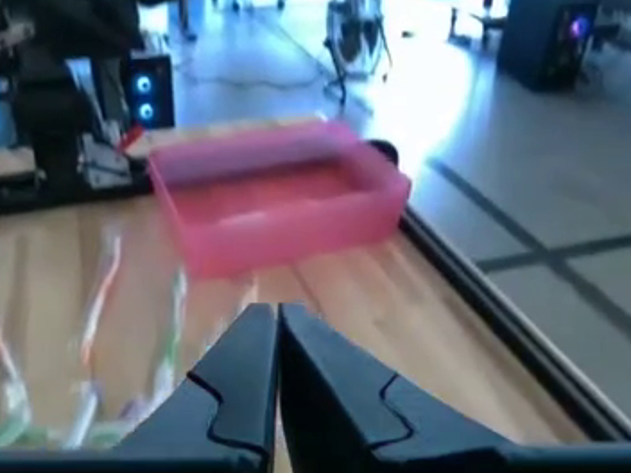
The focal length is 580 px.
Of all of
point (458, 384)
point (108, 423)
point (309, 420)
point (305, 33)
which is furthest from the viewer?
point (305, 33)

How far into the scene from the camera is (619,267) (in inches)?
83.54

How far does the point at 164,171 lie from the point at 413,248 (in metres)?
0.299

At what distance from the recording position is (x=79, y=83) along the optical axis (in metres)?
0.614

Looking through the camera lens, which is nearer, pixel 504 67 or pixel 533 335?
pixel 533 335

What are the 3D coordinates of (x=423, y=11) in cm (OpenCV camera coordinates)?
(77.9, -165.5, 442.1)

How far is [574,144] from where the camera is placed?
9.619ft

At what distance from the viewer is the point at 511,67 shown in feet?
11.740

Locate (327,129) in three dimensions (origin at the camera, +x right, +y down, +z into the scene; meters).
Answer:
(0.012, -0.138, 0.766)

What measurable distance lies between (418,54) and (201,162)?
3624mm

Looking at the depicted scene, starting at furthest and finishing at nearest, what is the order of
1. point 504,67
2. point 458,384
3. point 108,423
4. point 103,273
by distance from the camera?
point 504,67
point 103,273
point 458,384
point 108,423

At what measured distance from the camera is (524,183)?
2589 millimetres

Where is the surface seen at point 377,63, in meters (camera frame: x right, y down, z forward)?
(0.367, -1.067, 3.676)

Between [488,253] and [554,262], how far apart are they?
8.41 inches

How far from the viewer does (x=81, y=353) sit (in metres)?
0.475

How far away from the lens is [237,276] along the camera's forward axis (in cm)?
58.3

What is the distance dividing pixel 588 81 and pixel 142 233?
354.0 cm

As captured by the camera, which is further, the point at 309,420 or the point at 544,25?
the point at 544,25

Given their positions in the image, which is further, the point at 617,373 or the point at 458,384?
the point at 617,373

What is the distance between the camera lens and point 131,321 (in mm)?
516

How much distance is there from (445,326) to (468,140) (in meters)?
2.500

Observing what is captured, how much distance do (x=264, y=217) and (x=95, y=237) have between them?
0.666 ft

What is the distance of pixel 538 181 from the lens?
2.610 m
